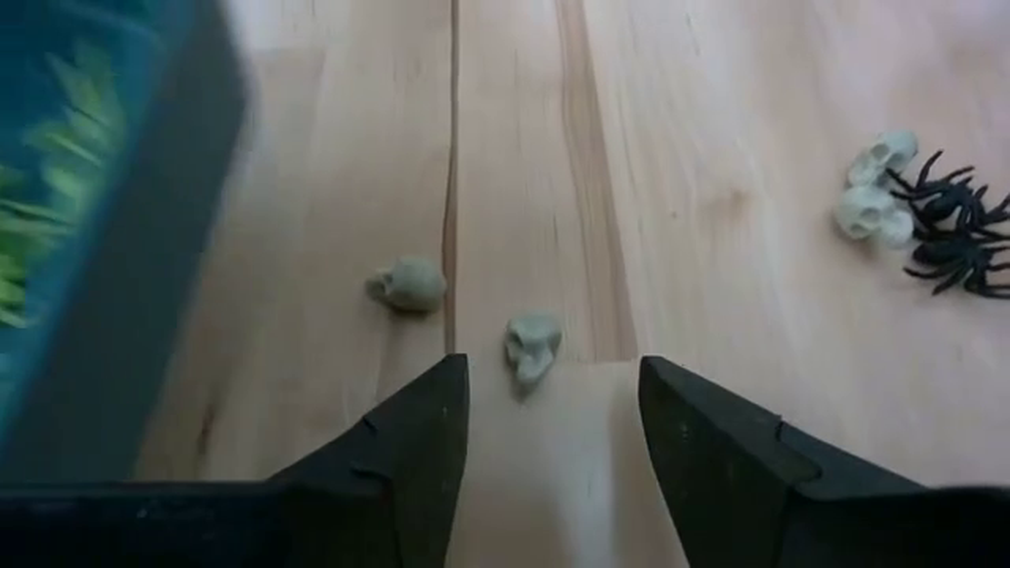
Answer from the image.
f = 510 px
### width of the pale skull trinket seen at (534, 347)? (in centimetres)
roughly 1.2 cm

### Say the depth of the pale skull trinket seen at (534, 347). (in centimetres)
roughly 11.8 cm

